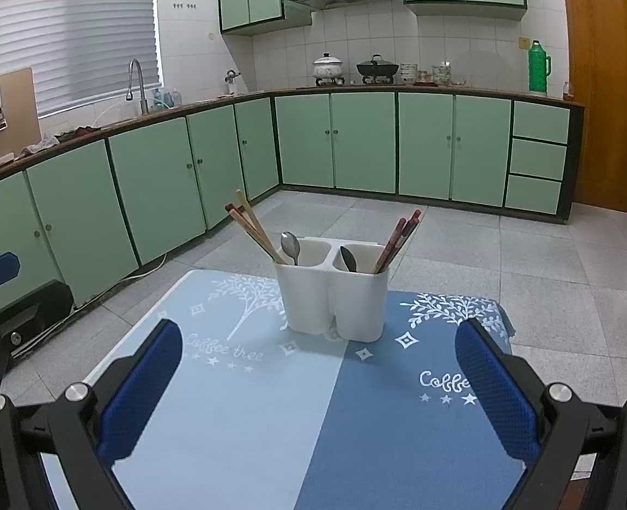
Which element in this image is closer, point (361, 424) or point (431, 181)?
point (361, 424)

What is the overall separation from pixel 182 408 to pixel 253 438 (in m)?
0.105

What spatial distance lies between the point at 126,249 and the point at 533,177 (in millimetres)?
2352

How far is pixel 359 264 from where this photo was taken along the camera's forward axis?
0.449 meters

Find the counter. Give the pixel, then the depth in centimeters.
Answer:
[191,108], 164.4 centimeters

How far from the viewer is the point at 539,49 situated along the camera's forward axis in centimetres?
134.4

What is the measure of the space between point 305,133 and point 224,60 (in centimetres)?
105.4

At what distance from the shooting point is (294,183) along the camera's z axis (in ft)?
8.494

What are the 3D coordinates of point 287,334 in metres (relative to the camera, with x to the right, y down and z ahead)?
(-0.038, 0.119, 0.488)

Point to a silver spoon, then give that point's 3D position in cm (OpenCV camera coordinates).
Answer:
(290,247), at (-3.2, -1.1, 46.9)

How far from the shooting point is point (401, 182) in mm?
2165

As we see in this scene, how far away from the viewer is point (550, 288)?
4.097 feet

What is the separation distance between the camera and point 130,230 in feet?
4.933

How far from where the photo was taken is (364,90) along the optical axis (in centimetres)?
196.0

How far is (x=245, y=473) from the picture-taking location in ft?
0.972

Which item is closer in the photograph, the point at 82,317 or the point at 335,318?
the point at 335,318

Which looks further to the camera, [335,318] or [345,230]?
[345,230]

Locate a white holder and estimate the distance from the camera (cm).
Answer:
(334, 296), 44.0 cm

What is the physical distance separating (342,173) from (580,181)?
6.286ft

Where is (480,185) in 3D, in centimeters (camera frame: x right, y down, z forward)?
(106.4, -42.9, 190.2)
